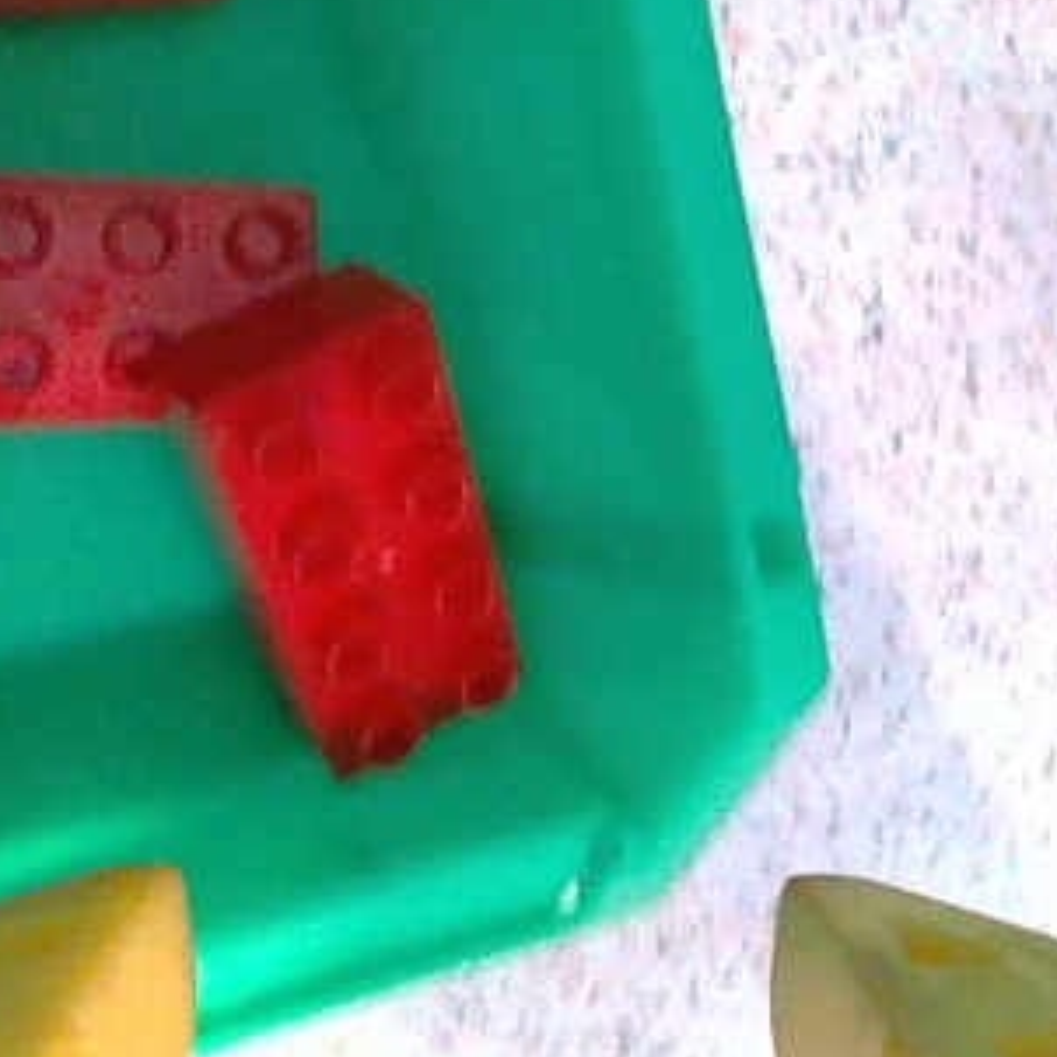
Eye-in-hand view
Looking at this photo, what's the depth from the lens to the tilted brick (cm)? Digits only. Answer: 17.0
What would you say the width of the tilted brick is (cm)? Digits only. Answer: 3.2
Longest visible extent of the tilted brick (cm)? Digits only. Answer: 6.2
